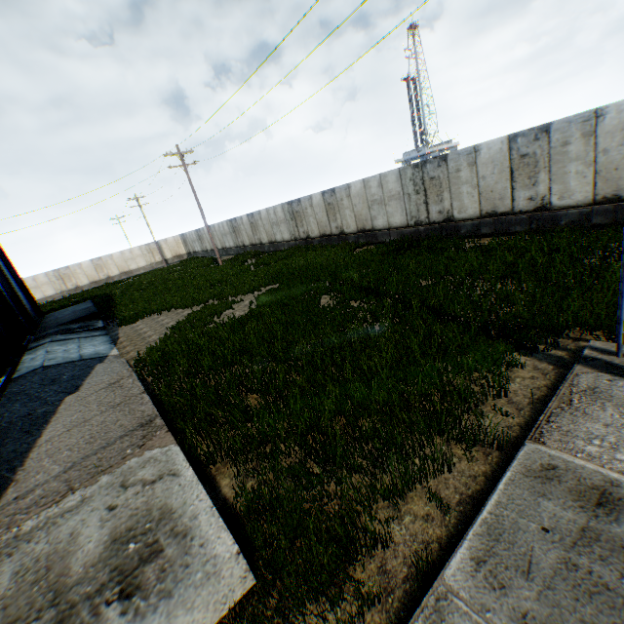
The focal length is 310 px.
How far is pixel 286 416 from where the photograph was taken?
18.0ft

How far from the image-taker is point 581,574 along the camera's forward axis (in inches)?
100

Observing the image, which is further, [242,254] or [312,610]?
[242,254]

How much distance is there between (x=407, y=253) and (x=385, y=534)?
38.8 feet

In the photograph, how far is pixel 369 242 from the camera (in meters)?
18.6

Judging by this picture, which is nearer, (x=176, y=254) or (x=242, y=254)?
(x=242, y=254)

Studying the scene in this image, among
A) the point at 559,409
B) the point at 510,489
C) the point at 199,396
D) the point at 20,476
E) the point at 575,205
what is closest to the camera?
the point at 510,489

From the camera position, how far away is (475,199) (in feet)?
43.8

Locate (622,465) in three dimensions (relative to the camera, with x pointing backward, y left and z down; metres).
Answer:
(-3.24, -3.22, 1.59)

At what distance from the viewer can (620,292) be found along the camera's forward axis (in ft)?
14.3

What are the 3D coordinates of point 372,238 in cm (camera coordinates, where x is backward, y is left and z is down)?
(-1848, -361, -436)

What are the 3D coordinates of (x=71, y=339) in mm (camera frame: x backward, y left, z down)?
(-14547, 11206, 1296)

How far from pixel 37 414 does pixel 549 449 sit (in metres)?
9.66

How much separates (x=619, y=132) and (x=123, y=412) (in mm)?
15368

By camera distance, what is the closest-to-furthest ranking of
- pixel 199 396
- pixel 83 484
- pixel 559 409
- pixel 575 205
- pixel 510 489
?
1. pixel 510 489
2. pixel 559 409
3. pixel 83 484
4. pixel 199 396
5. pixel 575 205

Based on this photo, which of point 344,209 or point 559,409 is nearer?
point 559,409

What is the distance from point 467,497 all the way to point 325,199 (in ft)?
63.0

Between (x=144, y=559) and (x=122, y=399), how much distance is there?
4315mm

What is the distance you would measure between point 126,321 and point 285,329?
38.7 ft

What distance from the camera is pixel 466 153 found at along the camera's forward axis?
12.9m

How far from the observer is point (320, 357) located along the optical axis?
6762mm

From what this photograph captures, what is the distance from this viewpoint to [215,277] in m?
20.2

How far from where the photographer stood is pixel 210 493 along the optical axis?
14.9 ft
